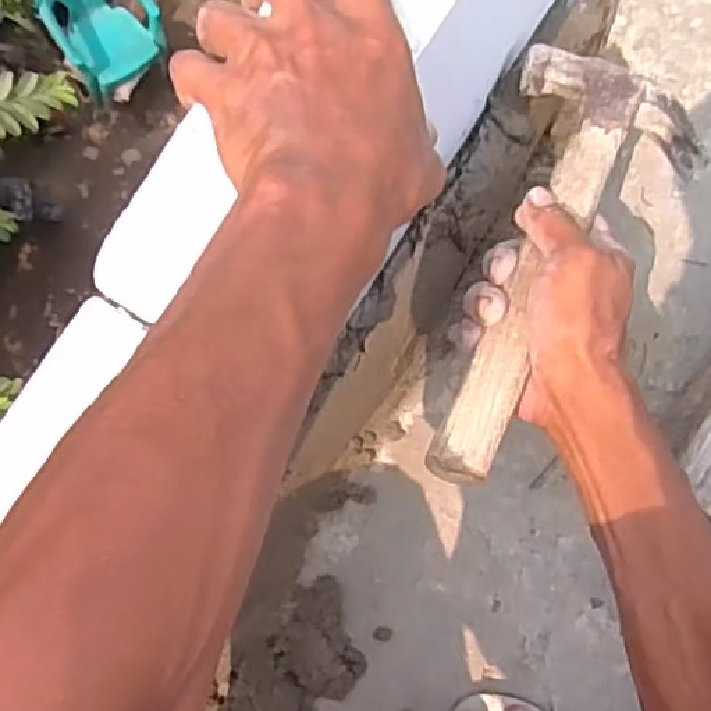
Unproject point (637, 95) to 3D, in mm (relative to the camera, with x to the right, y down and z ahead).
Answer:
(180, -164, 527)

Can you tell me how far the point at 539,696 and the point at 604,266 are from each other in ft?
1.01

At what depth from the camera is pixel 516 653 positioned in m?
0.56

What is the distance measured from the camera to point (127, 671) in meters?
0.19

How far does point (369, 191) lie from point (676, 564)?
0.764 ft

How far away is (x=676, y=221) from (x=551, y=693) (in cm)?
35.9

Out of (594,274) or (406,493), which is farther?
(406,493)

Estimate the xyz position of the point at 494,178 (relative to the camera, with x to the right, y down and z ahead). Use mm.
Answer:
(97, -120, 570)

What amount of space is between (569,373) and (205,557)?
26.9 centimetres

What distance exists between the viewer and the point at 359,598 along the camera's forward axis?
0.57 metres

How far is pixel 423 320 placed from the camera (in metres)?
0.59

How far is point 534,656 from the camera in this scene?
0.56m

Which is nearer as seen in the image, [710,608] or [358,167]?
[358,167]

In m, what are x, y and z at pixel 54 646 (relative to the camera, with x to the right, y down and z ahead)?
(-0.069, 0.067, 0.182)

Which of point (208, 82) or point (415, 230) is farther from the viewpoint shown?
point (415, 230)

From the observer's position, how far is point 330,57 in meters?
0.35

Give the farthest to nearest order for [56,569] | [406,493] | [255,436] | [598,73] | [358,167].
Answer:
[406,493], [598,73], [358,167], [255,436], [56,569]

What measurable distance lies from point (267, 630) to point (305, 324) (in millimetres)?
369

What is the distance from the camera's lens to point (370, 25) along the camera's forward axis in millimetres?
353

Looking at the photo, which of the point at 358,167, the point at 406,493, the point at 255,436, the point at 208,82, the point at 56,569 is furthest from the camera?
the point at 406,493

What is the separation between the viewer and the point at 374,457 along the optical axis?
59.5 cm

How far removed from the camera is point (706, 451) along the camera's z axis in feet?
1.58

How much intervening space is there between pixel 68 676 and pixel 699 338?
52.8 centimetres
